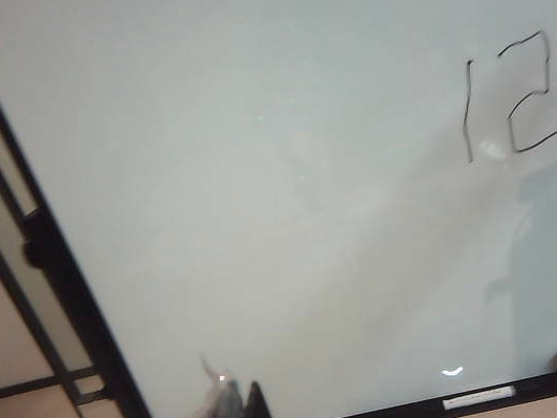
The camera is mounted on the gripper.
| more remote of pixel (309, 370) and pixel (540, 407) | Pixel (540, 407). |
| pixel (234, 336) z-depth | 706 millimetres. |
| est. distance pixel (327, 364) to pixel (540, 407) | 1131 millimetres. |
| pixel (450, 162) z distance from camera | 605 millimetres. |
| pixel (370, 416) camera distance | 755 millimetres. |
